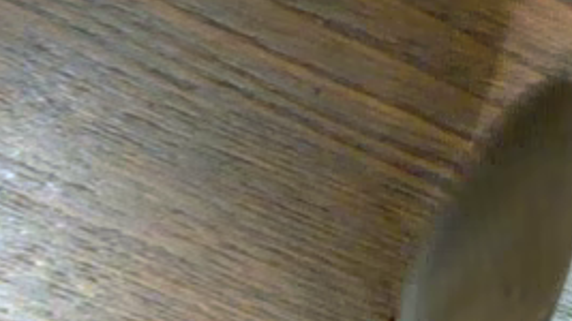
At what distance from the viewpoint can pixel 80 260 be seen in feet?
0.346

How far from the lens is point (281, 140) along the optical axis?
0.288 ft

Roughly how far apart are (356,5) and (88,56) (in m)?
0.034

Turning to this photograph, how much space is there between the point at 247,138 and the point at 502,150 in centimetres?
3.1

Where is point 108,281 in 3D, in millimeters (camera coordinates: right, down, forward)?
(-24, 17, 106)

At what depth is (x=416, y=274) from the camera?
3.49 inches

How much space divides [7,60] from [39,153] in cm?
1.3

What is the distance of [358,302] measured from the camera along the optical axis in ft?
0.314

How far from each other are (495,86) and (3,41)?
2.36 inches

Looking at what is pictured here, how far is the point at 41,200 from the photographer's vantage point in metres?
0.102

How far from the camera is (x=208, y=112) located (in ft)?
0.292

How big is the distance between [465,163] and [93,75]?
0.047 m

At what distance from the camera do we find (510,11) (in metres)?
0.072

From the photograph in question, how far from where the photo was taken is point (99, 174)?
9.8 cm

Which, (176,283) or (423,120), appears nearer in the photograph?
(423,120)

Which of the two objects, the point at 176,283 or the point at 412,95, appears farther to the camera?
the point at 176,283

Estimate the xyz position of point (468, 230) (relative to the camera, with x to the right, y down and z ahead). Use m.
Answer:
(0.022, 0.009, 0.082)

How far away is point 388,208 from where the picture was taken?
8.8cm

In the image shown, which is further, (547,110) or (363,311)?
(363,311)

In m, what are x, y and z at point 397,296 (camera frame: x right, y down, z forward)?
(0.015, 0.018, 0.093)
